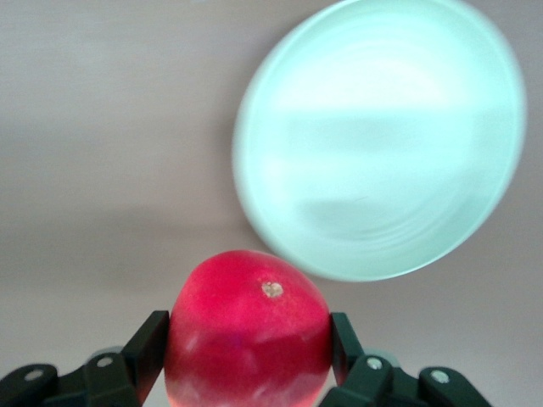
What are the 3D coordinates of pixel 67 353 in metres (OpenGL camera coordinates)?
(-0.205, -0.147, -0.323)

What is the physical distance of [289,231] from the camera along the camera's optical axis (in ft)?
0.94

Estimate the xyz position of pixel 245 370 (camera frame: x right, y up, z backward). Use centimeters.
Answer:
(-1.0, -6.0, -11.7)

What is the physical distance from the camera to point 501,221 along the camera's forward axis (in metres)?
0.32

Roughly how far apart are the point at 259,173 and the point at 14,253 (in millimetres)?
224

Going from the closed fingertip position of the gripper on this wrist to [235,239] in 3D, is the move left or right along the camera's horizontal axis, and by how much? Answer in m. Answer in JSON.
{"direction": "left", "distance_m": 0.024}

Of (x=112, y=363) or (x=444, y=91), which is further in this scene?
(x=444, y=91)

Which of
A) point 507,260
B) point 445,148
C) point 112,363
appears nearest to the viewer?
point 112,363

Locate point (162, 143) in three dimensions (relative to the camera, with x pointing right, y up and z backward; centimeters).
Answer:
(-8.9, 4.9, -26.3)

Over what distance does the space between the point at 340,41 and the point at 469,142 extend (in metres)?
0.14

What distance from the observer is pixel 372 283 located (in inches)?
12.84

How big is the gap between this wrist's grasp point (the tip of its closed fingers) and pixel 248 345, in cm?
4.5

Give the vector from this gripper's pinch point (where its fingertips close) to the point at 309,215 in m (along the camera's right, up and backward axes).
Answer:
(0.042, 0.050, -0.124)

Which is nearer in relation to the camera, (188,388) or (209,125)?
(188,388)

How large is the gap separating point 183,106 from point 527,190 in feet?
1.05

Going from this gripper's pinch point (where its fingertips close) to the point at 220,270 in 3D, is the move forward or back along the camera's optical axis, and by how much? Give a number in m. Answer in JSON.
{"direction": "back", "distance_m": 0.023}

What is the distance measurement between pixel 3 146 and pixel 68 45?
9.5 centimetres

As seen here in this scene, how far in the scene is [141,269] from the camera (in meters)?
0.30

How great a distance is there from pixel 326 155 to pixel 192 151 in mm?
110

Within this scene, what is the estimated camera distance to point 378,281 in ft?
1.07

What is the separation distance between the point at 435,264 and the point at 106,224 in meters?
0.31

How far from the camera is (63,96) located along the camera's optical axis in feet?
0.80

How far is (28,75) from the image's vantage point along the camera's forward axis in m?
0.24

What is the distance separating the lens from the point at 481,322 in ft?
1.17

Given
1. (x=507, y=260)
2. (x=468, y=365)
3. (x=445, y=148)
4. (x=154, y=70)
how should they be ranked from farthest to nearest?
(x=468, y=365) > (x=507, y=260) > (x=445, y=148) > (x=154, y=70)

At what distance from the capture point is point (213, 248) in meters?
0.30

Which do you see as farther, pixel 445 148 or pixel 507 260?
pixel 507 260
